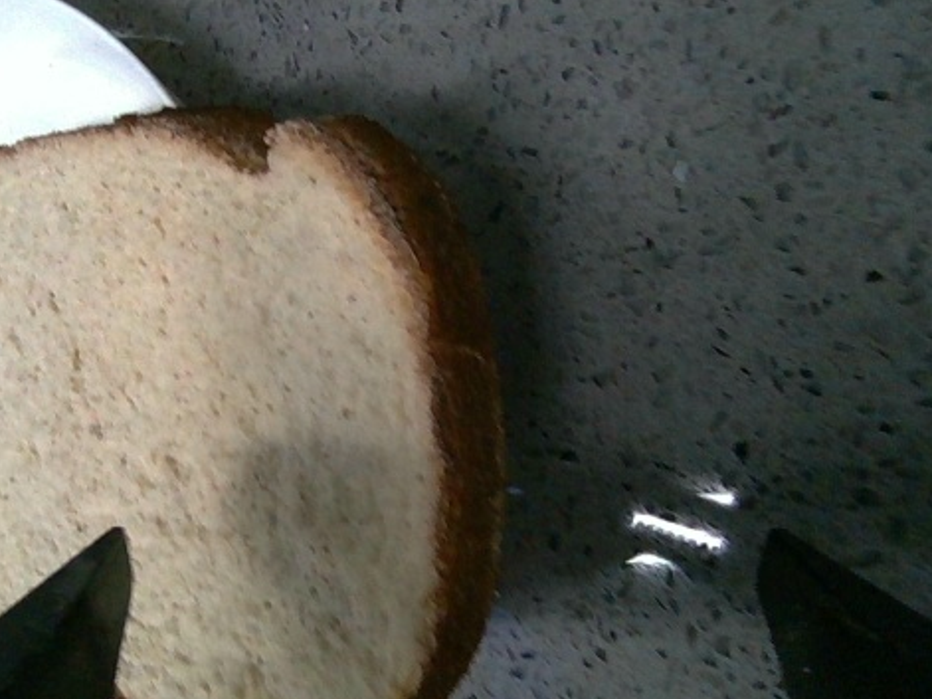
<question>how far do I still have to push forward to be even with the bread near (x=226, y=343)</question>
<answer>about 0.030 meters</answer>
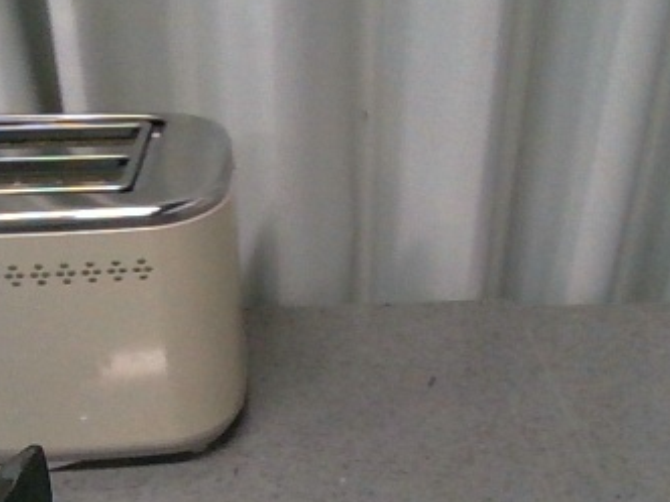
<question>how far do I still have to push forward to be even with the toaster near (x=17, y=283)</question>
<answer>about 0.293 meters</answer>
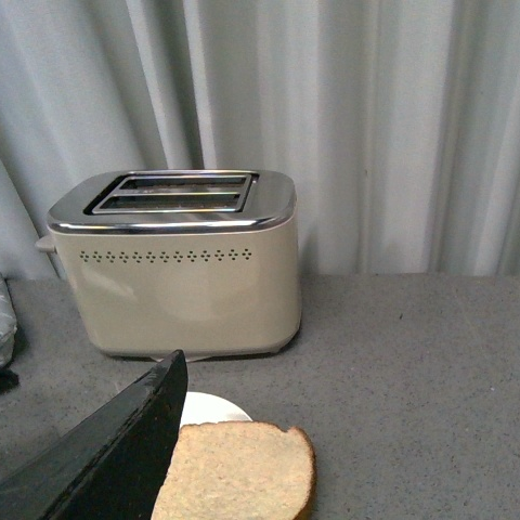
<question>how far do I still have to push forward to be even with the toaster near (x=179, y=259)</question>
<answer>about 0.294 meters</answer>
